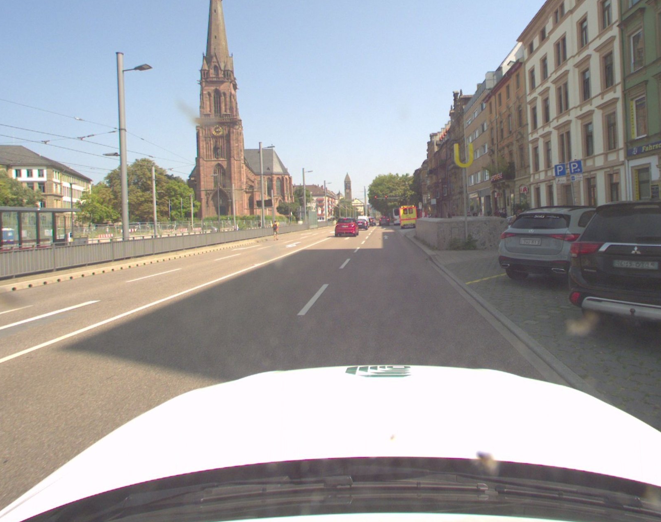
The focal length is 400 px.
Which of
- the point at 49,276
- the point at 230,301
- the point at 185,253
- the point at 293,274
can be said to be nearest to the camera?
the point at 230,301

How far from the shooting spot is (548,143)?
29.8 m

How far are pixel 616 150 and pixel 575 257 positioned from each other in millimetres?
21591

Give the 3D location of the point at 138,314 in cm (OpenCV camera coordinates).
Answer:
(-307, 82, 703)

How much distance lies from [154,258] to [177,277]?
8387 mm

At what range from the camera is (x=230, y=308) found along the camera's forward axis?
7176 mm

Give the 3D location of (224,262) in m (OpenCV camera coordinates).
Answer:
(-4.06, 0.00, 16.34)

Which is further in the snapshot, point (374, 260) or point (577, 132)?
point (577, 132)

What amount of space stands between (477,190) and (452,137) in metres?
22.0

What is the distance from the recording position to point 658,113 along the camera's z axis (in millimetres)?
16928

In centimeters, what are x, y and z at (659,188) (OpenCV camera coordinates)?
(1600, -342, 1739)

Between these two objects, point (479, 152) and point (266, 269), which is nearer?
point (266, 269)

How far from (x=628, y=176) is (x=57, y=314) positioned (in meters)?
24.7

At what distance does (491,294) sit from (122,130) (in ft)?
56.1

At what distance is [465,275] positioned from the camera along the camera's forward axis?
32.3 feet

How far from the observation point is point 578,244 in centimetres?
457

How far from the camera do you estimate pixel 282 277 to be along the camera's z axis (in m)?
10.9

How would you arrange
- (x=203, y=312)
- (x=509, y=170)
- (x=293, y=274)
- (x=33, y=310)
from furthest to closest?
(x=509, y=170)
(x=293, y=274)
(x=33, y=310)
(x=203, y=312)

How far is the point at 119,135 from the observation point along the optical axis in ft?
58.4

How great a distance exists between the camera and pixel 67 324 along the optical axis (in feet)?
22.1

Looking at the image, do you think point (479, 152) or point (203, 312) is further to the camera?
point (479, 152)

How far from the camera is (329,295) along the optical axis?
8131mm

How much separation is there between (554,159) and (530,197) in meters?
5.79
